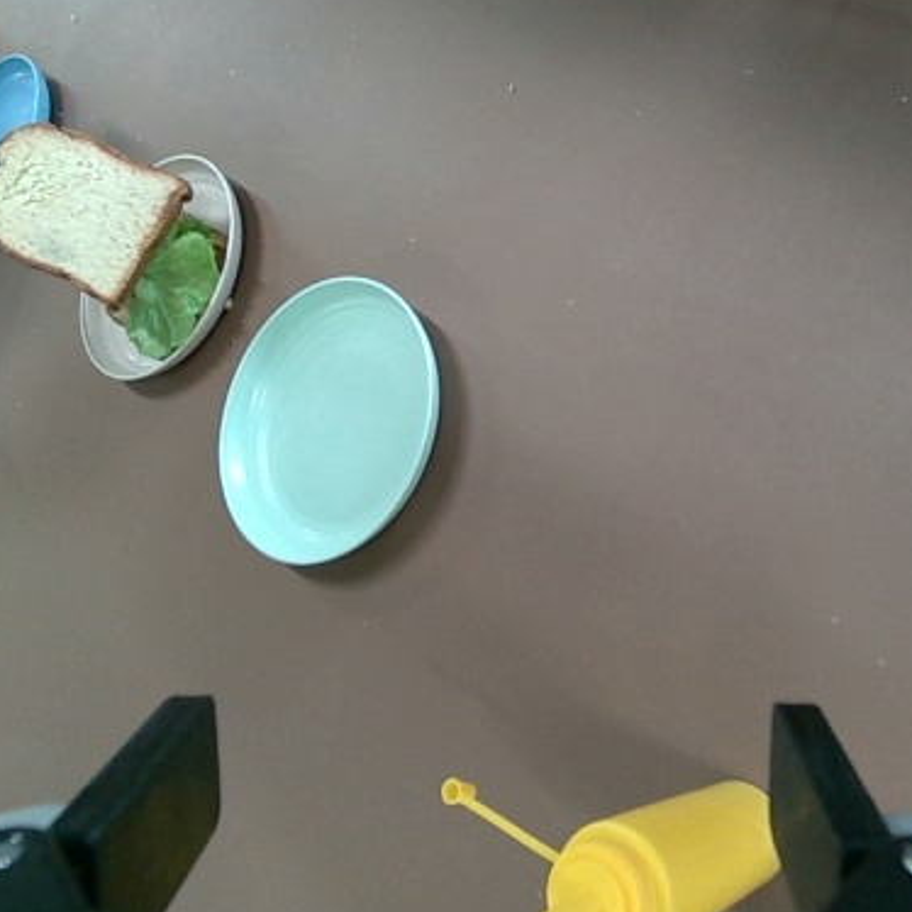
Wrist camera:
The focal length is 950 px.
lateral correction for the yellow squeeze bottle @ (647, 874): Right
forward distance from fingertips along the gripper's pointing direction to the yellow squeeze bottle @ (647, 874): 6 in
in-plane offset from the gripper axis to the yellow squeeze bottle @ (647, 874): 2 in right and 5 in down
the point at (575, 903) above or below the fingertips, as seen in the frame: Below
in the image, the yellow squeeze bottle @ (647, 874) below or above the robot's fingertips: Below
